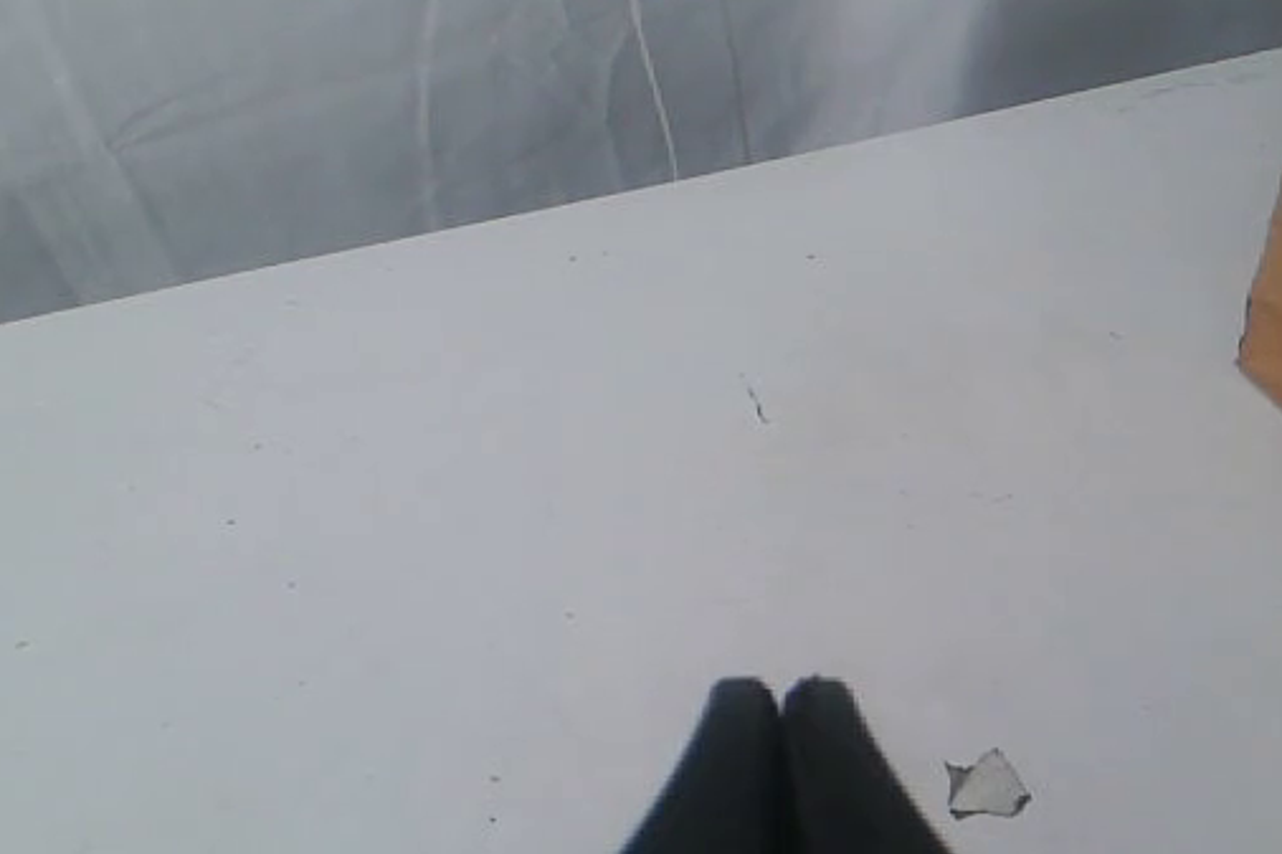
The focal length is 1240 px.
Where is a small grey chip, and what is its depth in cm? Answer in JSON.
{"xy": [986, 786], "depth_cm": 32.6}
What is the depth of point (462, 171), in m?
0.78
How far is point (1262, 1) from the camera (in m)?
0.79
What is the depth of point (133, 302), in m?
0.69
